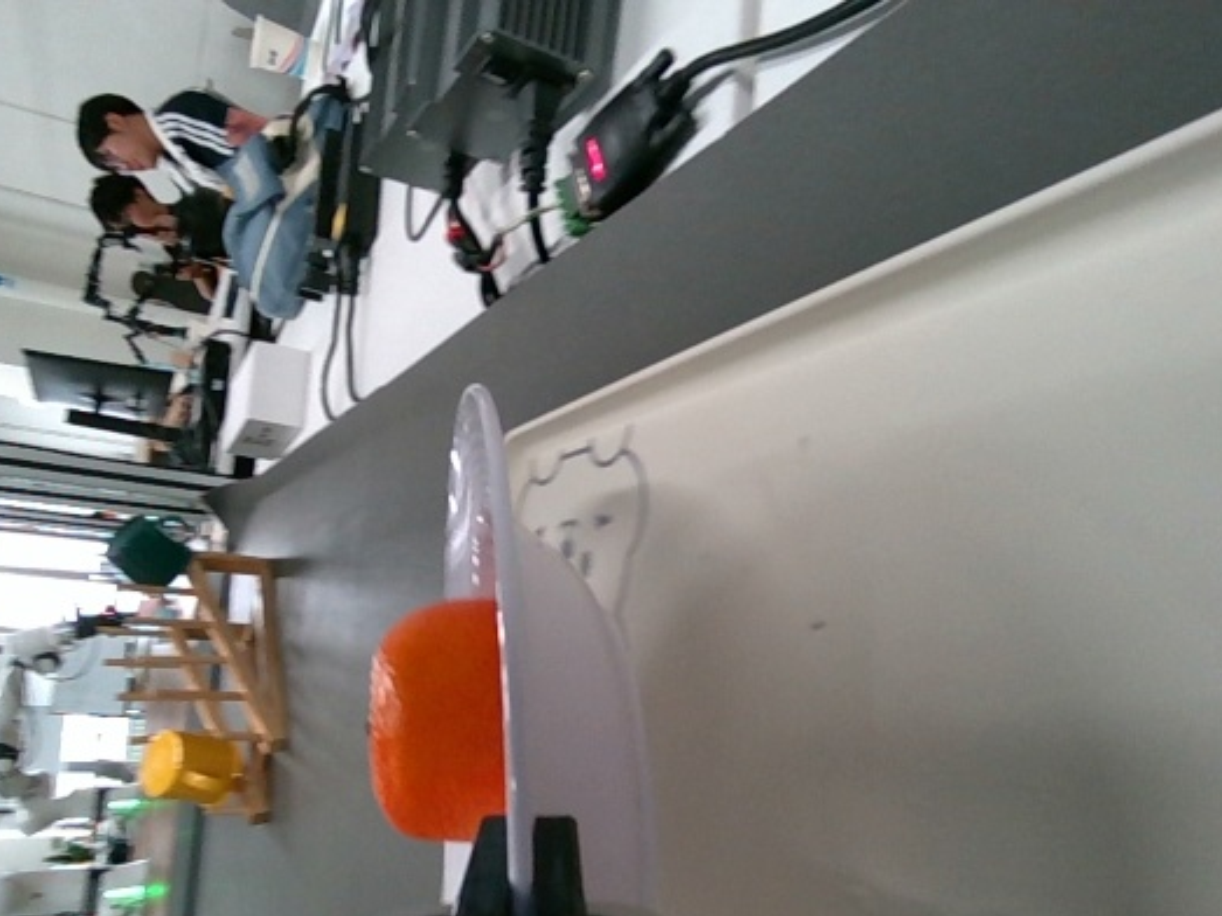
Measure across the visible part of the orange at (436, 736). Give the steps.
True size ≈ 5.5 cm
Opposite edges: (436, 604), (436, 837)
Size in the image = 837 − 604 = 233 px
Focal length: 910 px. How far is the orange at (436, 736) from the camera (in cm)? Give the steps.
Depth = focal length × true size ÷ size in the image = 910 × 5.5 ÷ 233 = 21.5 cm
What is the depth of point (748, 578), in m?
0.26
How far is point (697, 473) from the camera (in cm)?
28.7
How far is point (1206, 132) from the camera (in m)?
0.16
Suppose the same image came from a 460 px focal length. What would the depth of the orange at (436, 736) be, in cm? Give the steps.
Depth = focal length × true size ÷ size in the image = 460 × 5.5 ÷ 233 = 10.9 cm
